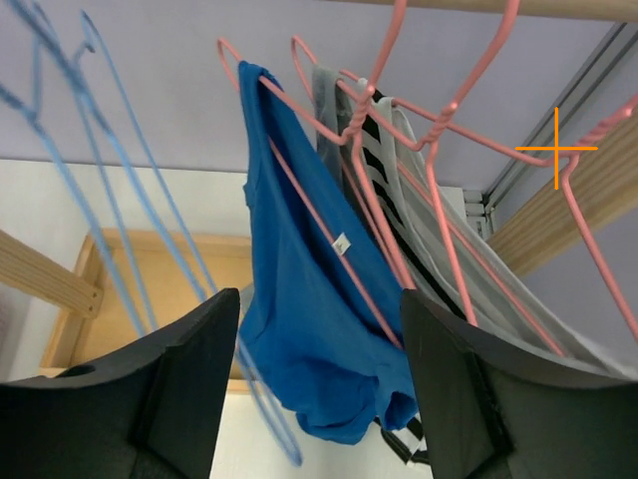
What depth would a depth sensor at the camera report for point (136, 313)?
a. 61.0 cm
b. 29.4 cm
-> a
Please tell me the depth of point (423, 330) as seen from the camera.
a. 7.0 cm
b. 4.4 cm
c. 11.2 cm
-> c
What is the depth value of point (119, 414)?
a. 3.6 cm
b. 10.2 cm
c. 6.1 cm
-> c
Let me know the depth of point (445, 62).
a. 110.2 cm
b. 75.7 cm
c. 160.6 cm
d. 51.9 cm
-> d
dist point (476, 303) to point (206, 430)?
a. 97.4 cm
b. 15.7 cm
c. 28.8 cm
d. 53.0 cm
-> c
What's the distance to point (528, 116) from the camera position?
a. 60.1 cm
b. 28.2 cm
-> a
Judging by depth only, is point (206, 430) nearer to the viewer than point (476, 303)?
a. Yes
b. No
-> a
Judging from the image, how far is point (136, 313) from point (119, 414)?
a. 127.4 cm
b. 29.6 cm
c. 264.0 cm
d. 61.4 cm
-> d
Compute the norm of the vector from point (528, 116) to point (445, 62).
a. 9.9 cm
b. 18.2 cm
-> b
